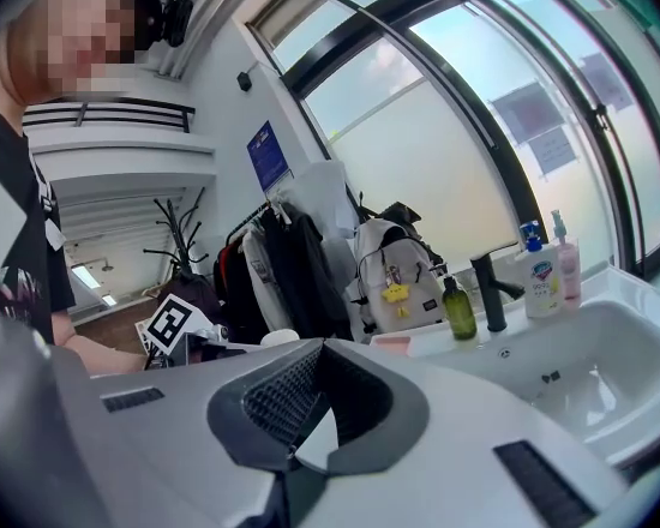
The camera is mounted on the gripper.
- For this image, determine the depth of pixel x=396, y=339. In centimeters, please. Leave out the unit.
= 48.5
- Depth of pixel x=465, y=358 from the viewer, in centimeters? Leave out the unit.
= 32.0
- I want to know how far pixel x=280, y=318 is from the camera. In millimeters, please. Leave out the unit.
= 835
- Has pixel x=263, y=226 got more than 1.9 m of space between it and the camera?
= No.
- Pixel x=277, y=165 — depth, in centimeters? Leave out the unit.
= 111.6
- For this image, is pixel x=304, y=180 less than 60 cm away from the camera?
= No.
